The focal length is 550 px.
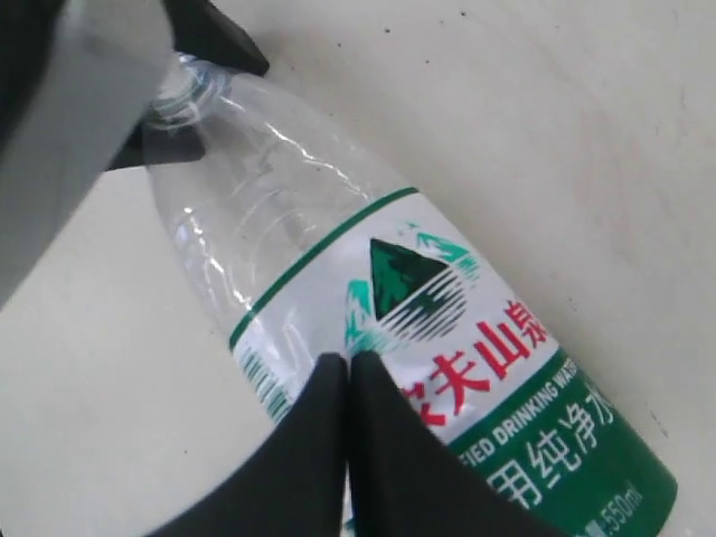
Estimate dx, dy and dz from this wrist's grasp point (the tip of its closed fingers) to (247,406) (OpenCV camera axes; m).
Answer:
(-0.038, 0.026, 0.076)

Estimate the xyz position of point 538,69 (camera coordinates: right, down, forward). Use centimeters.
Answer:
(5.0, -4.8, 15.3)

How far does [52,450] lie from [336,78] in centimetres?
19.9

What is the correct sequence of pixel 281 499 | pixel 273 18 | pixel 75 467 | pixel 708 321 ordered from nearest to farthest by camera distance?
pixel 281 499 → pixel 708 321 → pixel 273 18 → pixel 75 467

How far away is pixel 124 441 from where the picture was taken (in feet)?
0.727

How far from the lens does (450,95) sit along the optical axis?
0.163 meters

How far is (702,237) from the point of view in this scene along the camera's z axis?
13.9cm

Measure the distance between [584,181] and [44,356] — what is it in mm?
224

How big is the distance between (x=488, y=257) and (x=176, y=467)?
143 mm

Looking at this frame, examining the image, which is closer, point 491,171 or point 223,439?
point 491,171

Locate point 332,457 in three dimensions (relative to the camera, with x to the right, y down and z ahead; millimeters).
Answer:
(-3, 30, 78)

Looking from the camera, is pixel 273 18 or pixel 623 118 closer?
pixel 623 118

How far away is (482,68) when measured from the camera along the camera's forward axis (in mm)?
159

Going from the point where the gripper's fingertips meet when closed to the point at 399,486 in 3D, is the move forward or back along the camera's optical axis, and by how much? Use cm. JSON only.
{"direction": "back", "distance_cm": 5.1}

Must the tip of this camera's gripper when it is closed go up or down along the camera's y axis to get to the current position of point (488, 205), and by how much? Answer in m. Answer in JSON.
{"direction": "up", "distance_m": 0.043}

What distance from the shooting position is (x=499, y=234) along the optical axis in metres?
0.159

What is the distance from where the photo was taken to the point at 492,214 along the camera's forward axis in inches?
6.28

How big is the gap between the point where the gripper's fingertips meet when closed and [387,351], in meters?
0.011

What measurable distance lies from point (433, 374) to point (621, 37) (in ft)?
0.331

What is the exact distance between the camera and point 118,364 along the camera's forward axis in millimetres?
222

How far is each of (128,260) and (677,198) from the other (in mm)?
188

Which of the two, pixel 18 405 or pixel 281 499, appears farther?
pixel 18 405

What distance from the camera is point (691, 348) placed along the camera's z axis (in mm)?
141

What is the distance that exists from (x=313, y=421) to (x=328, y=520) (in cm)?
2.6

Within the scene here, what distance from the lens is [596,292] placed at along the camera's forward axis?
0.489ft

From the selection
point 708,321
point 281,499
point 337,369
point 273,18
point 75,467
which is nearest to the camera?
point 281,499

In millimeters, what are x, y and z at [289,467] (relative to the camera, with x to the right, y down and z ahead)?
(-9, 30, 74)
